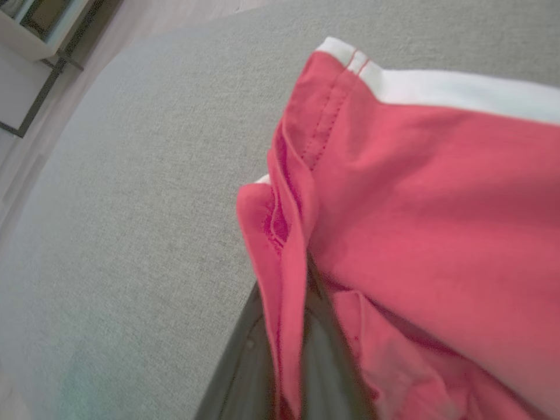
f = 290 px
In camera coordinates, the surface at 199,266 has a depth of 7.5 in.
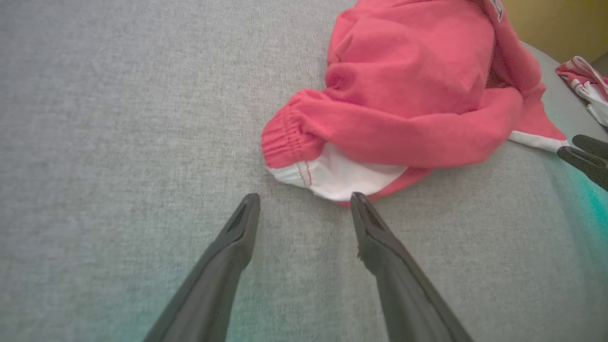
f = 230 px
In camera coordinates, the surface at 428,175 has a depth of 5.7 in.
